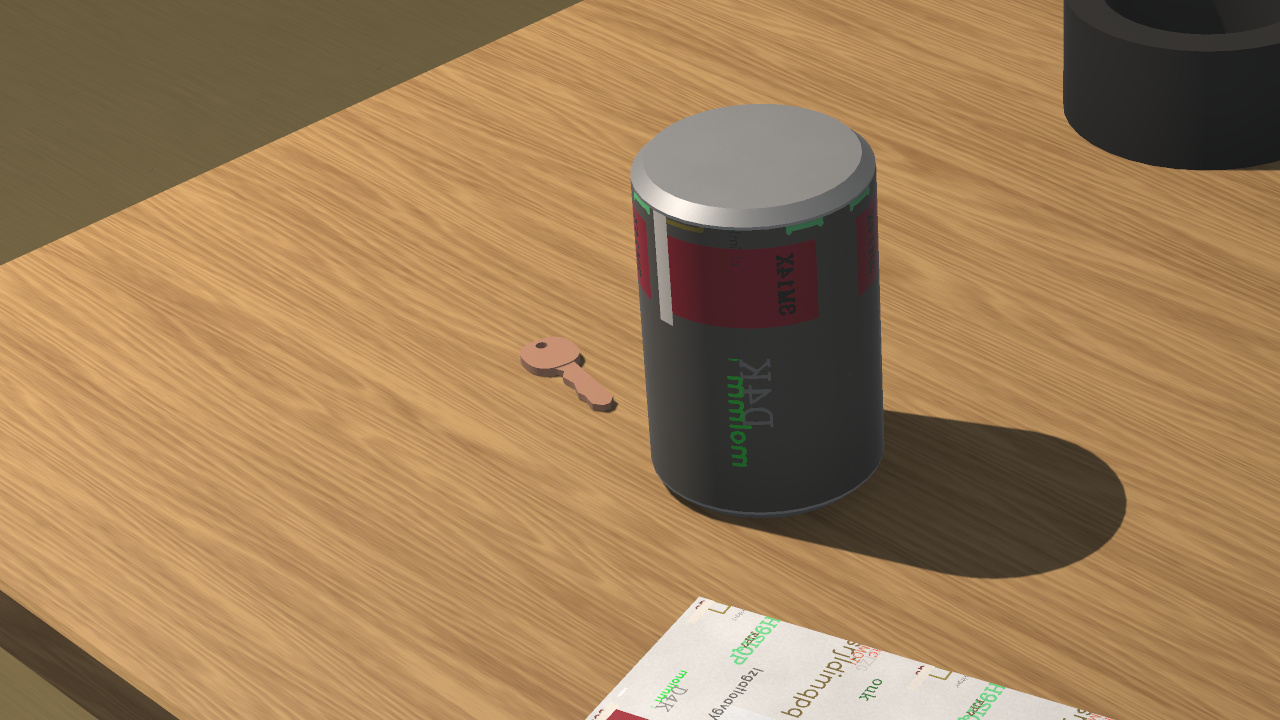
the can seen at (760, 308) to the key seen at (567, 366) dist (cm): 13.7
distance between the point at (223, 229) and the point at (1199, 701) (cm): 43.4
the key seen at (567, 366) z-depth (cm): 108.1
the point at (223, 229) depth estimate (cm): 118.2
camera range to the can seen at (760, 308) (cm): 95.9
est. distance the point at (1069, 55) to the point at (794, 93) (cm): 11.1
